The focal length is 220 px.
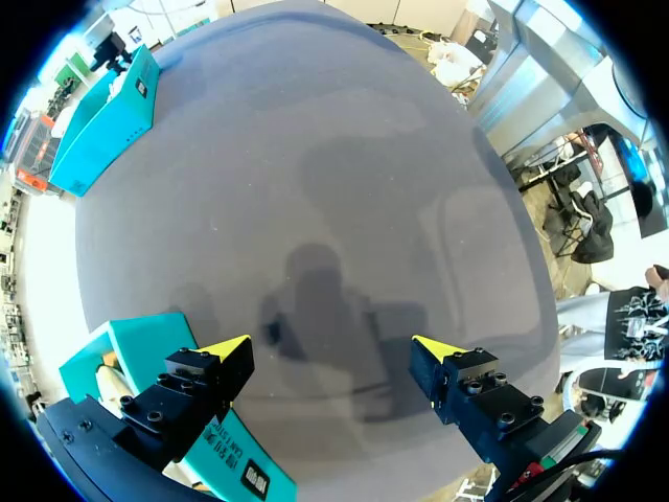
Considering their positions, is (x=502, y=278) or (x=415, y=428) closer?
(x=415, y=428)

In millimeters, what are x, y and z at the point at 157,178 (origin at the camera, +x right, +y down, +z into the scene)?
(-314, -138, 285)

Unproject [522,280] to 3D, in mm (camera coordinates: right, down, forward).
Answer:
(352, 47, 298)

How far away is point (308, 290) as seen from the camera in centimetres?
27.6

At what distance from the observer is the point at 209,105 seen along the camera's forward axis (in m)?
0.312

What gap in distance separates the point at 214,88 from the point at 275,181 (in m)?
0.305

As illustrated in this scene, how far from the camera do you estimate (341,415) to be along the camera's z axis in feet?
0.831

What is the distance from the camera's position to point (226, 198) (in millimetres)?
287

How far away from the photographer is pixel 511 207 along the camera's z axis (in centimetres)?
31.7

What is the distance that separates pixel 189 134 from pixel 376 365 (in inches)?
19.42

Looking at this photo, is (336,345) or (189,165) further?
(189,165)

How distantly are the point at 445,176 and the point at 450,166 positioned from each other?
0.082ft

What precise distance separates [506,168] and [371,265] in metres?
0.369

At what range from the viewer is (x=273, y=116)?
0.311 m

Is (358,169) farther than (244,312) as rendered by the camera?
Yes

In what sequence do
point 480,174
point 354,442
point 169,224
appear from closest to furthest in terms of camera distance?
point 354,442 → point 169,224 → point 480,174

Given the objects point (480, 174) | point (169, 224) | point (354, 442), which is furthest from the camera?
point (480, 174)

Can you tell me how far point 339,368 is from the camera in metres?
0.264

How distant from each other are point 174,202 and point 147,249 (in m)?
0.090

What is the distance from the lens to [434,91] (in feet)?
1.138

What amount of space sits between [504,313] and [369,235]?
0.908 feet

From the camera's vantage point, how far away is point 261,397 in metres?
0.251

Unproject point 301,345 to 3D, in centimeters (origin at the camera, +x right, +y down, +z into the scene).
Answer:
(-4.0, 11.5, 26.5)
